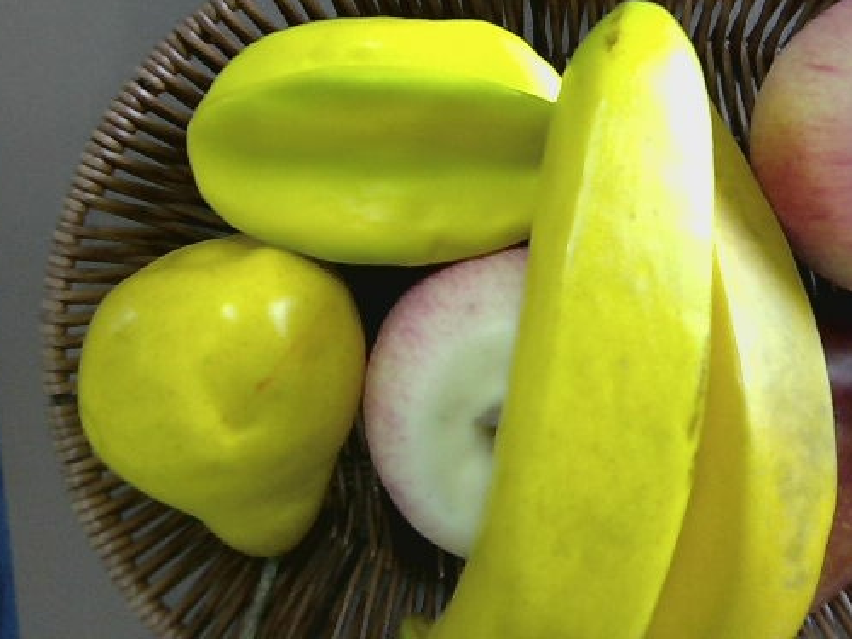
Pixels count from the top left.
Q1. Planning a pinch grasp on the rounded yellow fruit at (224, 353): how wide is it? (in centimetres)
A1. 6.6

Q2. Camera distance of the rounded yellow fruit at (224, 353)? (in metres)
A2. 0.178

